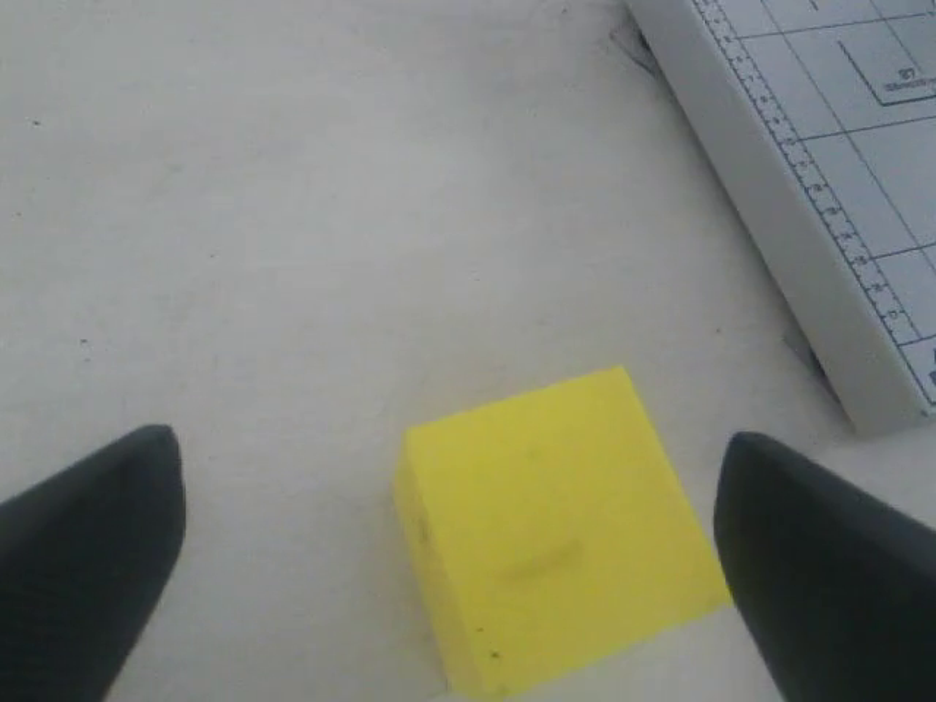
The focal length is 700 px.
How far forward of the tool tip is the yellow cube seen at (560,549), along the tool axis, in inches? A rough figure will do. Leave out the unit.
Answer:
1
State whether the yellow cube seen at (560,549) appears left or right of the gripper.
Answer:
right
